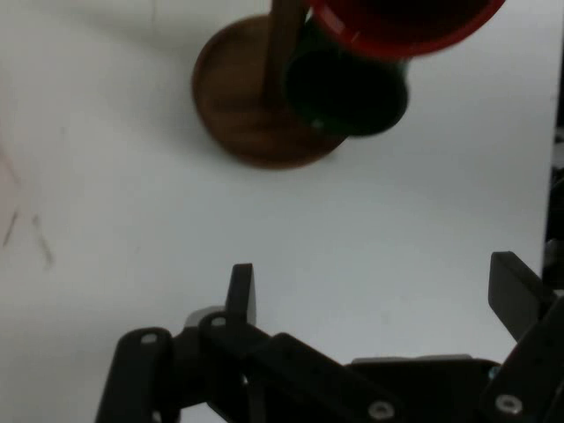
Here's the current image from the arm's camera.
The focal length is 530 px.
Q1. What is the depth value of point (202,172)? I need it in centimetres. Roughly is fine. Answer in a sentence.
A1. Relative to the camera, point (202,172) sits at a depth of 43 centimetres.

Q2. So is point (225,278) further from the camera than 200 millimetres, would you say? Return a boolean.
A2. True

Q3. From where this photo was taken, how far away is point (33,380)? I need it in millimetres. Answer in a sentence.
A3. The distance between the lens and point (33,380) is 362 millimetres.

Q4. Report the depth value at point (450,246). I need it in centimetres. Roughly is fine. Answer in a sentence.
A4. Along the camera's viewing axis, point (450,246) is 43 centimetres out.

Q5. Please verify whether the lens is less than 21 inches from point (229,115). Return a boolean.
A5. True

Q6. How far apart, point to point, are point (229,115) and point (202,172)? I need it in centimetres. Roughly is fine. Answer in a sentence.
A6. The straight-line distance between point (229,115) and point (202,172) is 5 centimetres.

